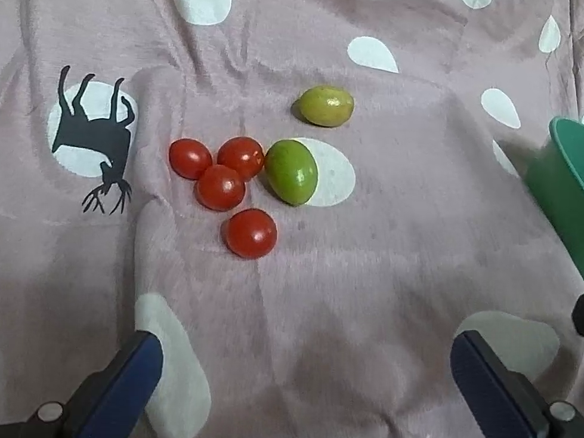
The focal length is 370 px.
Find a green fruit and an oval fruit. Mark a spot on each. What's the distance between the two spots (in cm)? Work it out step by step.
Green fruit: at (289, 164), depth ~ 22.8 cm
Oval fruit: at (219, 191), depth ~ 21.3 cm
Offset across the image ~ 4.4 cm
Depth offset = 22.8 - 21.3 = 1.5 cm
Straight-line distance = sqrt(offset across the image**2 + depth offset**2) = sqrt(4.4**2 + 1.5**2) = 4.6 cm
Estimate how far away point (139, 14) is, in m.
0.222
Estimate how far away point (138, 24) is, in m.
0.223
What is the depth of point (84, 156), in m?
0.204
